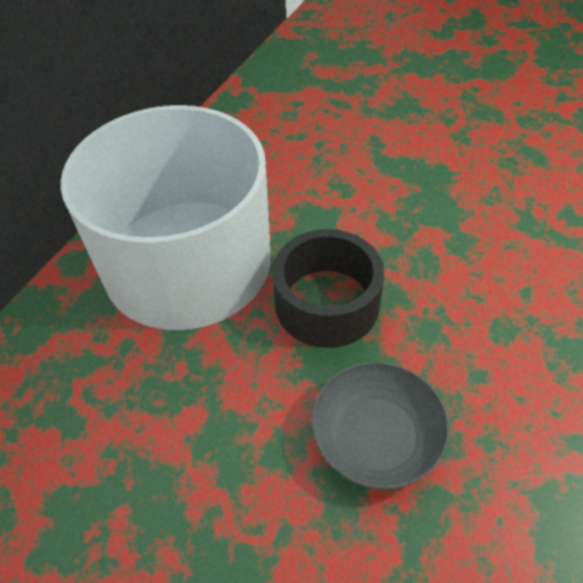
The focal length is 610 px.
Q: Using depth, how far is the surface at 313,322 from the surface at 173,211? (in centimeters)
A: 21.6 cm
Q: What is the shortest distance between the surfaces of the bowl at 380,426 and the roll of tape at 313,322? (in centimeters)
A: 3.5 cm
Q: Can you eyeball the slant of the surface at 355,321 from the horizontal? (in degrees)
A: 90 degrees
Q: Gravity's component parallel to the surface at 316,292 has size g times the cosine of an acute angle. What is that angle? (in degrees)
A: 90 degrees
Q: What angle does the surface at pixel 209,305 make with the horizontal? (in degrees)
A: 89 degrees
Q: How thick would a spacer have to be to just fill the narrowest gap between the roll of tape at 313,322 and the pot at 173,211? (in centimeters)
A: 1.5 cm
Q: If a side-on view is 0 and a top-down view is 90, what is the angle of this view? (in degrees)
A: 52 degrees
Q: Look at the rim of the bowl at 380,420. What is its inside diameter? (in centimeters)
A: 9.8 cm
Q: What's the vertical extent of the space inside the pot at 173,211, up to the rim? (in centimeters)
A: 11.3 cm
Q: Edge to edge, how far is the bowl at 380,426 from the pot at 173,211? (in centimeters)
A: 11.6 cm
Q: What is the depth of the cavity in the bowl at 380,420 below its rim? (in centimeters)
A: 2.2 cm
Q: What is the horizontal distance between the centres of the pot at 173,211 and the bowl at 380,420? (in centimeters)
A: 24.7 cm
